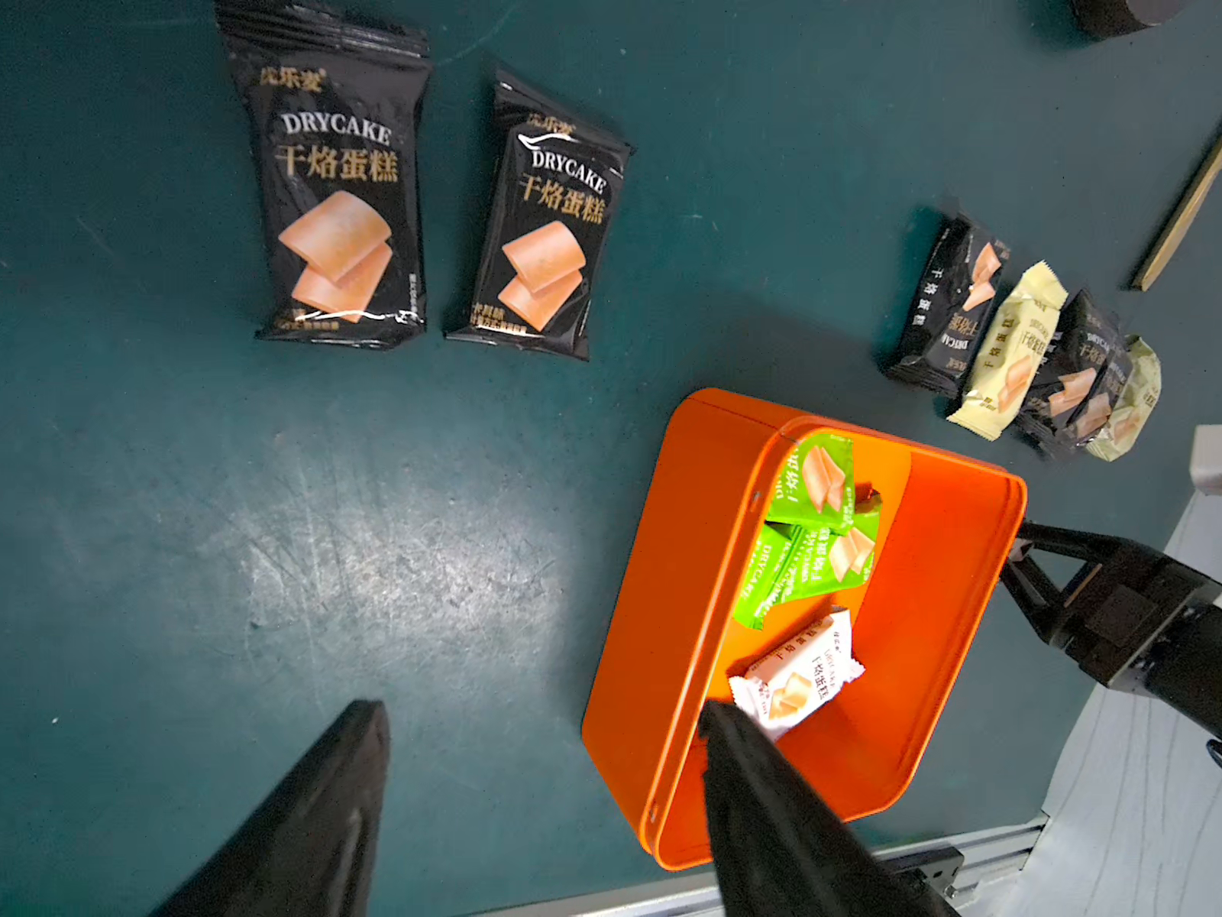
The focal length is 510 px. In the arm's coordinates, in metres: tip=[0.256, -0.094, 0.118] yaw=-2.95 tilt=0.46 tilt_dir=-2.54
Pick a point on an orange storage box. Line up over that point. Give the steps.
Orange storage box: pixel (677, 644)
Where the gripper would land: (426, 513)
Error right in the image ≈ 0.086 m
Error up in the image ≈ -0.052 m
Image right, in the arm's axes = (cos(yaw), sin(yaw)) = (cos(-2.95), sin(-2.95)) = (-0.982, -0.190)
Image up, in the arm's axes = (-sin(yaw), cos(yaw)) = (0.190, -0.982)
Move = error right × image right + error up × image up = 0.086 × (-0.982, -0.190) + (-0.052) × (0.190, -0.982) = (-0.094, 0.035) m
Goal = tip + move = (0.256, -0.094) + (-0.094, 0.035) = (0.162, -0.059) m
Distance to move = √((-0.094)² + 0.035²) = 0.100 m
Lined up before the move (within 0.02 m)? 0.100 ≥ 0.02, so no
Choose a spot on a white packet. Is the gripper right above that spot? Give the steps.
White packet: pixel (800, 676)
Where the gripper would land: (426, 513)
Error right in the image ≈ 0.192 m
Error up in the image ≈ -0.120 m
Image right, in the arm's axes = (cos(yaw), sin(yaw)) = (cos(-2.95), sin(-2.95)) = (-0.982, -0.190)
Image up, in the arm's axes = (-sin(yaw), cos(yaw)) = (0.190, -0.982)
Move = error right × image right + error up × image up = 0.192 × (-0.982, -0.190) + (-0.120) × (0.190, -0.982) = (-0.211, 0.081) m
Goal = tip + move = (0.256, -0.094) + (-0.211, 0.081) = (0.045, -0.013) m
Distance to move = √((-0.211)² + 0.081²) = 0.226 m
Lined up (within 0.02 m)? 0.226 ≥ 0.02, so no
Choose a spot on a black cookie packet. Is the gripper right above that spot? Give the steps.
Black cookie packet: pixel (952, 307)
Where the gripper would land: (426, 513)
Error right in the image ≈ 0.262 m
Error up in the image ≈ 0.062 m
Image right, in the arm's axes = (cos(yaw), sin(yaw)) = (cos(-2.95), sin(-2.95)) = (-0.982, -0.190)
Image up, in the arm's axes = (-sin(yaw), cos(yaw)) = (0.190, -0.982)
Move = error right × image right + error up × image up = 0.262 × (-0.982, -0.190) + 0.062 × (0.190, -0.982) = (-0.246, -0.111) m
Goal = tip + move = (0.256, -0.094) + (-0.246, -0.111) = (0.010, -0.205) m
Distance to move = √((-0.246)² + (-0.111)²) = 0.270 m
Lined up (within 0.02 m)? 0.270 ≥ 0.02, so no
